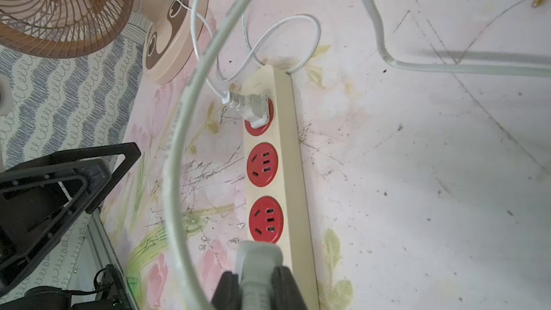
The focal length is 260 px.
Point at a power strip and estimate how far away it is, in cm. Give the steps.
Location: (275, 188)
Opposite edges: (246, 205), (305, 198)
Size in pixels = √((305 − 246)² + (205 − 198)²) = 59 px
Actual size ≈ 5.3 cm
Depth = focal length × actual size / size in pixels = 260 × 5.3 / 59 = 23.4 cm
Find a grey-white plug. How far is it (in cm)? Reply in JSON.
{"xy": [260, 257], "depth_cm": 9.7}
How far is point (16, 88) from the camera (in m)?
0.518
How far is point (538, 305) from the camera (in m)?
0.125
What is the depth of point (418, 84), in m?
0.185
